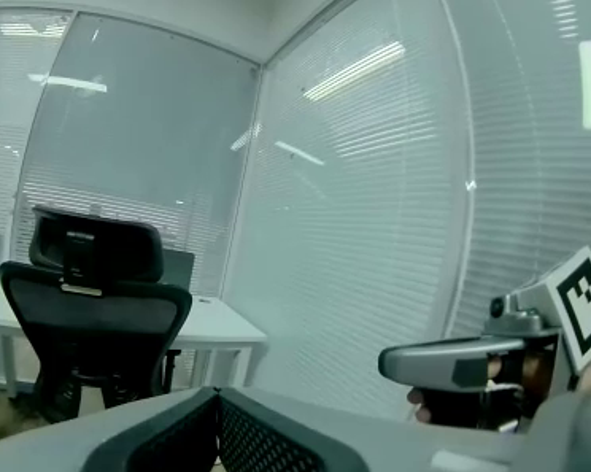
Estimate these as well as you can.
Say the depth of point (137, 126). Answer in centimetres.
The depth is 110 centimetres.
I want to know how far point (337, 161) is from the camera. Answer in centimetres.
Around 92 centimetres.
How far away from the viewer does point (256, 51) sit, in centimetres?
I'd estimate 149 centimetres.
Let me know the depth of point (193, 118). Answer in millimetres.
Looks like 1304 millimetres.
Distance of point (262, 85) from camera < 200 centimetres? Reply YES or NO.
YES
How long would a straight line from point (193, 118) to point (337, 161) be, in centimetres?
Best guess: 94 centimetres.
